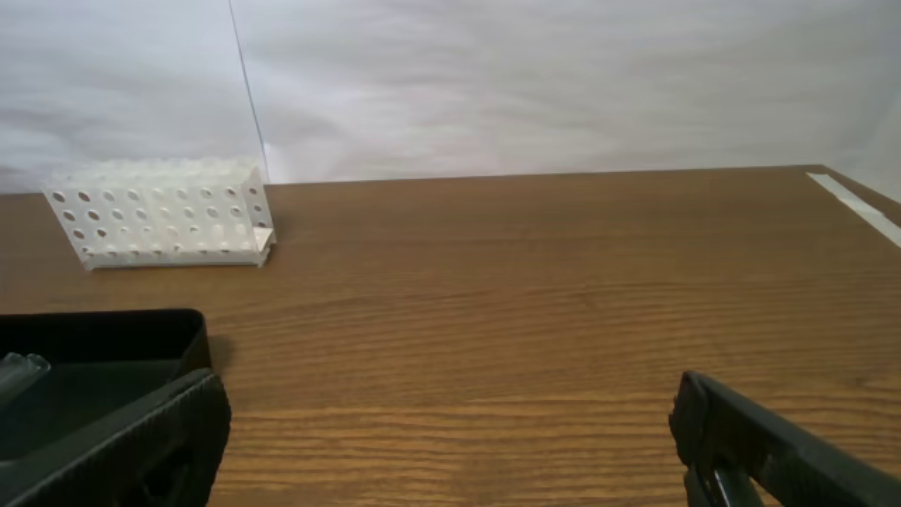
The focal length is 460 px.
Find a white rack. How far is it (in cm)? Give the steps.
Pixel: (166, 211)
Edges: (157, 159), (160, 265)
Span in the image = sqrt((160 - 157)^2 + (265 - 159)^2) = 106 px
Real span ≈ 10.3 cm
Depth = focal length * real span / span in the image = 460 * 10.3 / 106 = 44.7 cm
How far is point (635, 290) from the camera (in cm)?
41.1
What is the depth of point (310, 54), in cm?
53.5
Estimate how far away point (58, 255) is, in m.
0.473
